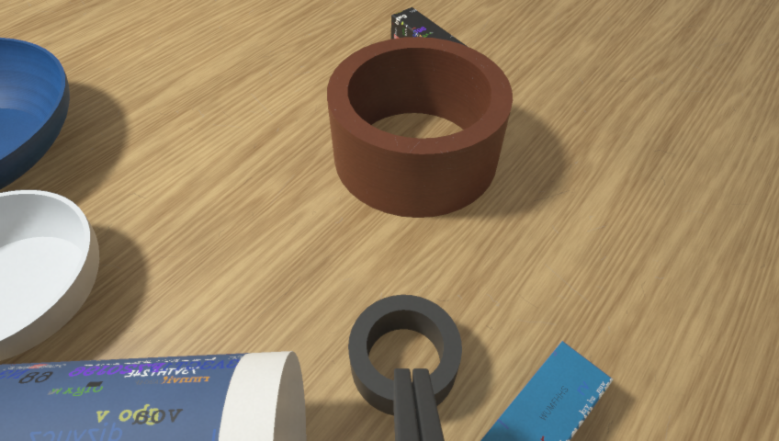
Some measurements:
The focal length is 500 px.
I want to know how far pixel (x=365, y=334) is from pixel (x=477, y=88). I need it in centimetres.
15.6
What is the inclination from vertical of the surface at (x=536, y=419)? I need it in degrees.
90
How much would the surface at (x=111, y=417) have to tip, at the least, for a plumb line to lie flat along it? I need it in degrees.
82
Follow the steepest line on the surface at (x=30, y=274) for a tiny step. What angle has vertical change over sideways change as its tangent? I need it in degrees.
0
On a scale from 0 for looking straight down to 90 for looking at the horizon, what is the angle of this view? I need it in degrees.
38
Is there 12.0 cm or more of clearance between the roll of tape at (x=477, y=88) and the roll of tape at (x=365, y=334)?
Nope.
